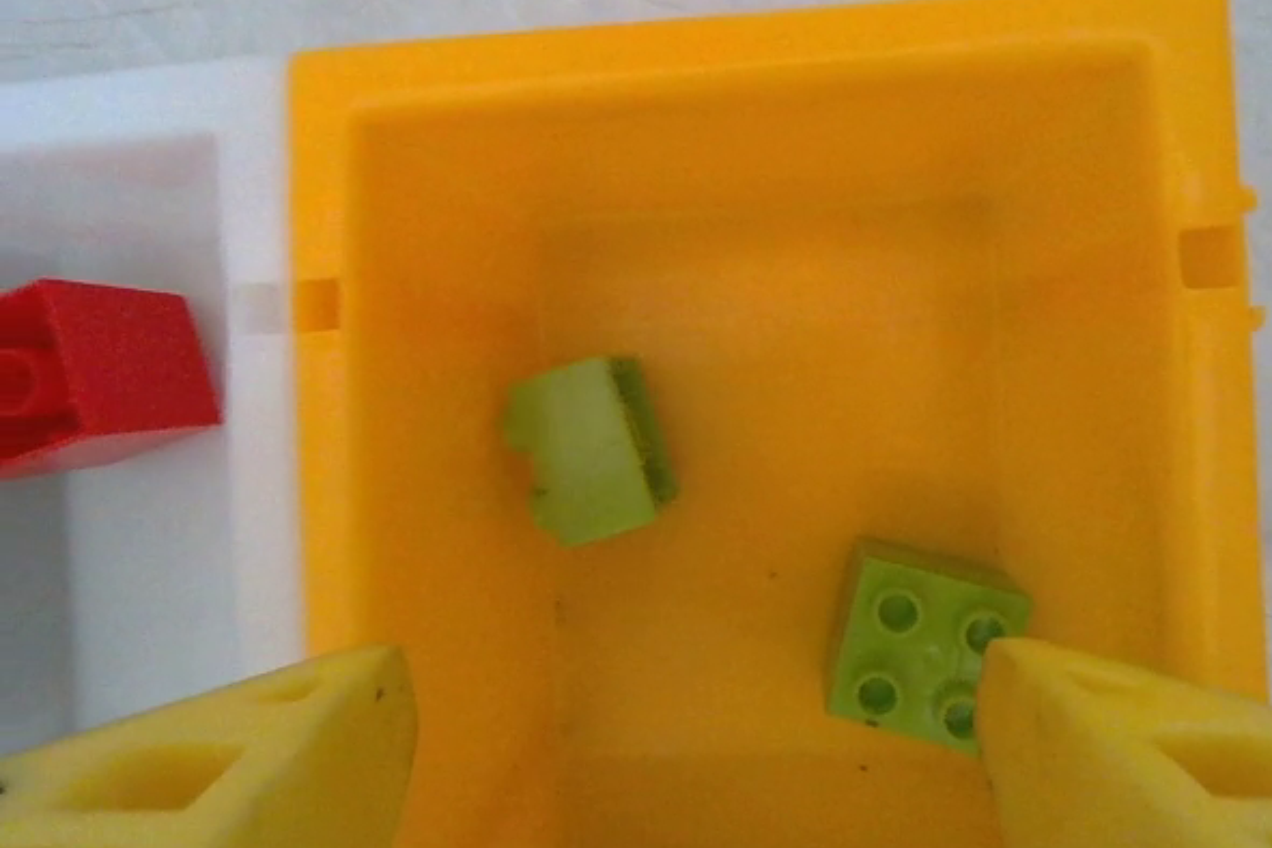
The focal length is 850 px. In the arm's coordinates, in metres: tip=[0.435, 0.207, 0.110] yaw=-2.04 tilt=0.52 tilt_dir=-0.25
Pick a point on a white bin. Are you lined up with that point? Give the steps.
White bin: pixel (130, 149)
Where the gripper would land: (740, 551)
Offset right in the picture ≈ -0.084 m
Offset up in the picture ≈ 0.069 m
Picture right, in the arm's axes = (cos(yaw), sin(yaw)) = (cos(-2.04), sin(-2.04)) = (-0.452, -0.892)
Picture up, in the arm's axes = (-sin(yaw), cos(yaw)) = (0.892, -0.452)
Move = offset right × picture right + offset up × picture up = -0.084 × (-0.452, -0.892) + 0.069 × (0.892, -0.452) = (0.100, 0.044) m
New position = tip + move = (0.435, 0.207) + (0.100, 0.044) = (0.535, 0.251) m
Distance to move = √(0.100² + 0.044²) = 0.109 m
Lined up (within 0.02 m)? 0.109 ≥ 0.02, so no
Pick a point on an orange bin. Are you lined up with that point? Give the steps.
Orange bin: pixel (730, 33)
Where the gripper would land: (740, 551)
Offset right in the picture ≈ 0.004 m
Offset up in the picture ≈ 0.078 m
Picture right, in the arm's axes = (cos(yaw), sin(yaw)) = (cos(-2.04), sin(-2.04)) = (-0.452, -0.892)
Picture up, in the arm's axes = (-sin(yaw), cos(yaw)) = (0.892, -0.452)
Move = offset right × picture right + offset up × picture up = 0.004 × (-0.452, -0.892) + 0.078 × (0.892, -0.452) = (0.068, -0.039) m
New position = tip + move = (0.435, 0.207) + (0.068, -0.039) = (0.503, 0.168) m
Distance to move = √(0.068² + (-0.039)²) = 0.078 m
Lined up (within 0.02 m)? 0.078 ≥ 0.02, so no
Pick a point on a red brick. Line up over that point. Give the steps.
Red brick: pixel (97, 377)
Where the gripper would land: (740, 551)
Offset right in the picture ≈ -0.120 m
Offset up in the picture ≈ 0.038 m
Picture right, in the arm's axes = (cos(yaw), sin(yaw)) = (cos(-2.04), sin(-2.04)) = (-0.452, -0.892)
Picture up, in the arm's axes = (-sin(yaw), cos(yaw)) = (0.892, -0.452)
Move = offset right × picture right + offset up × picture up = -0.120 × (-0.452, -0.892) + 0.038 × (0.892, -0.452) = (0.088, 0.090) m
New position = tip + move = (0.435, 0.207) + (0.088, 0.090) = (0.523, 0.297) m
Distance to move = √(0.088² + 0.090²) = 0.126 m
Lined up before moving (within 0.02 m)? 0.126 ≥ 0.02, so no
